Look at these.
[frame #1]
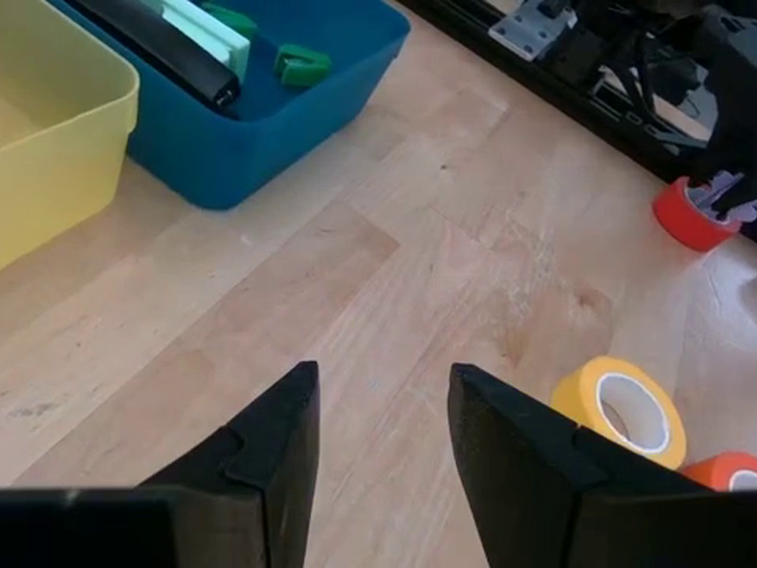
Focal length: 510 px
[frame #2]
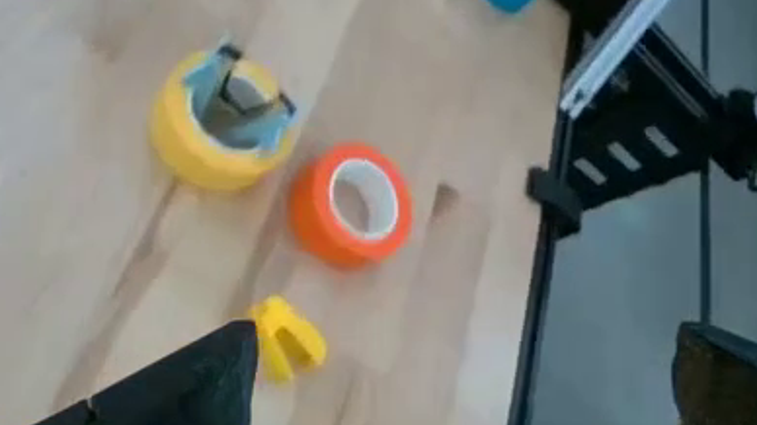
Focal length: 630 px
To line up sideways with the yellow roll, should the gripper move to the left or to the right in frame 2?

Left.

